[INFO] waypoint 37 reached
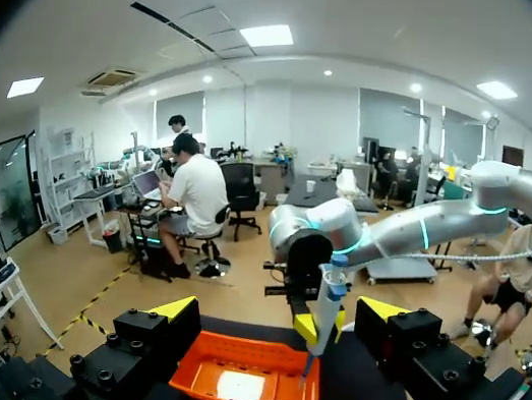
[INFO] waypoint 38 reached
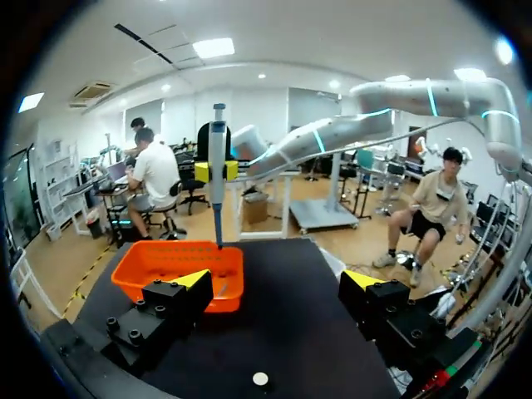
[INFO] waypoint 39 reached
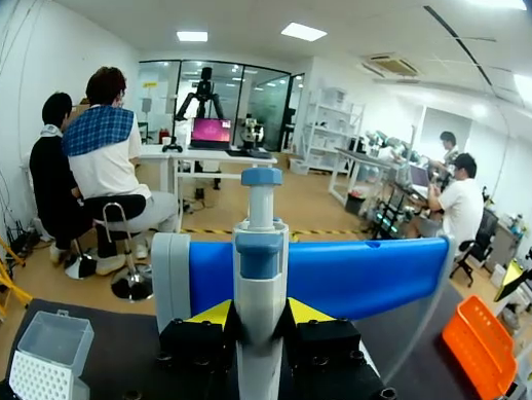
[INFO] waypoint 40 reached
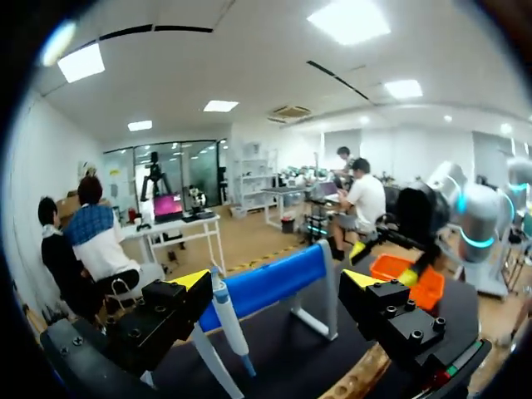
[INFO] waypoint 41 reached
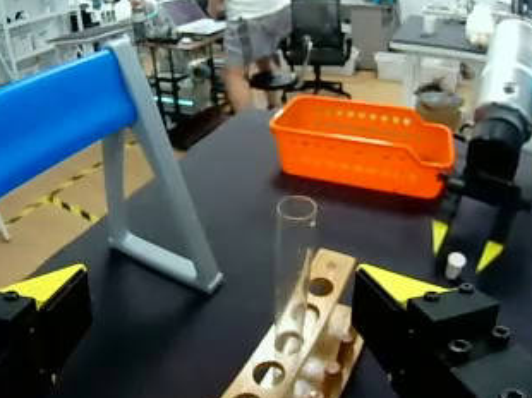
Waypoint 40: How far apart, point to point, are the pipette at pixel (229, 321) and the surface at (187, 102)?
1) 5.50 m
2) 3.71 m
2
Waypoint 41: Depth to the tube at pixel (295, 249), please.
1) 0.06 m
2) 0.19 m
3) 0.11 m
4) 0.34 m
2
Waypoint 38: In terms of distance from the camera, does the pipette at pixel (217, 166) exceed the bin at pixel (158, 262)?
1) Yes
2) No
2
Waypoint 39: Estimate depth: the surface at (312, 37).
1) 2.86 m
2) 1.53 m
1
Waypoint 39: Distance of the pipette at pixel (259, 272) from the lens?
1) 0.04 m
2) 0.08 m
2
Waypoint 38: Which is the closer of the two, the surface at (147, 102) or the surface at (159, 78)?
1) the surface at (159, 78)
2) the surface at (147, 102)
1
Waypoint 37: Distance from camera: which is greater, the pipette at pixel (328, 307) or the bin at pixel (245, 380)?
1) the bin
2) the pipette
1
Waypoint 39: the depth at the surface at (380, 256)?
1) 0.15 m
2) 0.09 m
1
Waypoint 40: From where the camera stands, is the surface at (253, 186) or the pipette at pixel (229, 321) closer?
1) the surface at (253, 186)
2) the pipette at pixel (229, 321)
2
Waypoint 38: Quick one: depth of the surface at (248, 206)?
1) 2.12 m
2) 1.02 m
1
